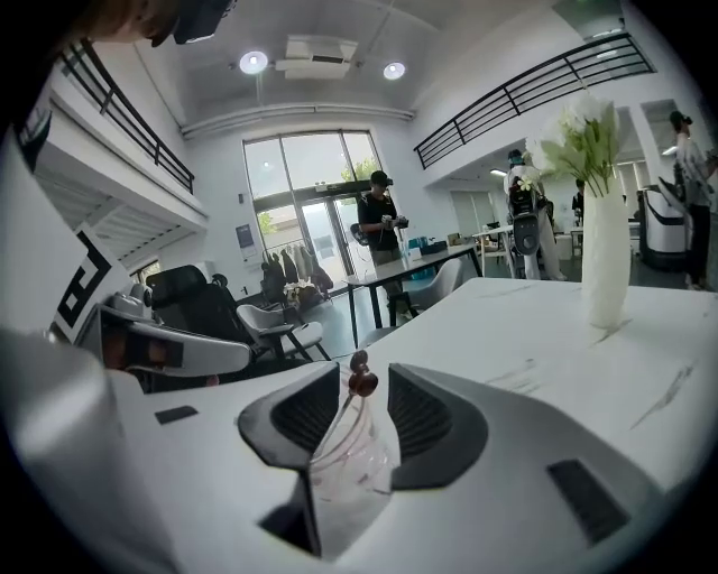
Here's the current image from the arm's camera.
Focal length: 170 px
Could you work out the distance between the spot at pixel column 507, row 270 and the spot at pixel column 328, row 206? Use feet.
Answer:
about 12.8 feet
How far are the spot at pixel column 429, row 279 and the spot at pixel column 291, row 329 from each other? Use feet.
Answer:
about 9.5 feet
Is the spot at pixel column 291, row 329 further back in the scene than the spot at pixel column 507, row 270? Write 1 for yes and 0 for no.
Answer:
0
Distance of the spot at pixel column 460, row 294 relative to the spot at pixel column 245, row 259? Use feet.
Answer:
about 11.9 feet
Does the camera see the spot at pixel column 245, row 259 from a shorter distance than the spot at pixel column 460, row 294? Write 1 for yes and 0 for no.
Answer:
0
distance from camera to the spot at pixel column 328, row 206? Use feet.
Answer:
about 12.4 feet
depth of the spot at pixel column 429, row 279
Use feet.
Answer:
about 10.5 feet
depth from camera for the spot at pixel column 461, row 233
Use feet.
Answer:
about 15.8 feet
